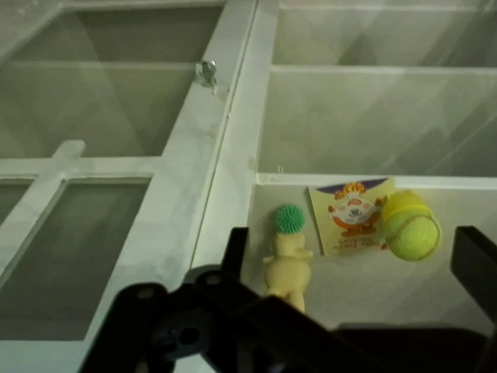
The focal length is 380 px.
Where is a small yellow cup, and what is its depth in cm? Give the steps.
Location: (405, 203)
Endpoints: (393, 193), (422, 259)
Size in pixels = sqrt((422 - 393)^2 + (259 - 193)^2) = 72 px
Physical size ≈ 8.4 cm
Depth = focal length * physical size / size in pixels = 380 * 8.4 / 72 = 44.3 cm
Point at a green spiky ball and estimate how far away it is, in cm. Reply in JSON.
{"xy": [289, 218], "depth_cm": 47.0}
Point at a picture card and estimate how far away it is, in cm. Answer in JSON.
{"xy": [347, 228], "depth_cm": 51.5}
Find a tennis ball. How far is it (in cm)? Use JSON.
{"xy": [413, 236], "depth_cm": 41.3}
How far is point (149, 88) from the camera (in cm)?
67.8
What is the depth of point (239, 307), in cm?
9.7
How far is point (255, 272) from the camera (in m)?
0.602
